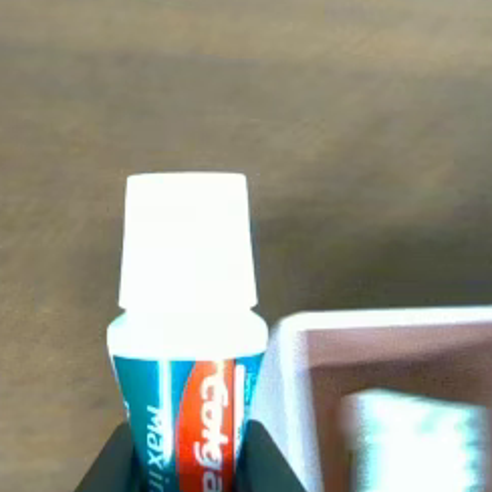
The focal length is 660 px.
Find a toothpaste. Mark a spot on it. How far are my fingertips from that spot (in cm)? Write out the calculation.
Where the fingertips would meet: pixel (190, 456), depth ≈ 9.5 cm
Toothpaste: pixel (188, 333), depth ≈ 8.1 cm
Ahead = object depth - fingertip depth = 8.1 - 9.5 = -1.4 cm
Right of the fingertips ≈ 0.0 cm
Down from the fingertips ≈ -2.0 cm
Total distance = √(ahead² + right² + down²) = √((-1.4)² + 0.0² + (-2.0)²) = 2.4 cm
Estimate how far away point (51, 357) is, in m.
0.298
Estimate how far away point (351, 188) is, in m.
0.350
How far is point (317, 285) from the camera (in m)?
0.326
